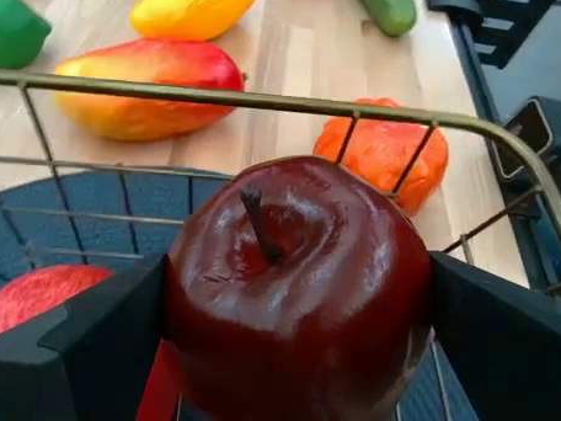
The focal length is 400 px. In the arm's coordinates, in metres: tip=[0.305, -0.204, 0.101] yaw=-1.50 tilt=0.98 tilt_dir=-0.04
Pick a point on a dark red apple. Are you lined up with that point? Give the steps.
Dark red apple: at (297, 291)
Where the gripper would land, going straight down: (292, 272)
Offset right in the image: about -0.005 m
Offset up in the image: about -0.016 m
Image right, in the arm's axes = (cos(yaw), sin(yaw)) = (cos(-1.50), sin(-1.50)) = (0.071, -0.997)
Image up, in the arm's axes = (-sin(yaw), cos(yaw)) = (0.997, 0.071)
Move = offset right * image right + offset up * image up = -0.005 * (0.071, -0.997) + (-0.016) * (0.997, 0.071) = (-0.016, 0.004) m
New position = tip + move = (0.305, -0.204) + (-0.016, 0.004) = (0.289, -0.200) m
Length of the move = sqrt((-0.016)^2 + 0.004^2) = 0.016 m
Lined up (within 0.02 m)? 0.016 < 0.02, so yes
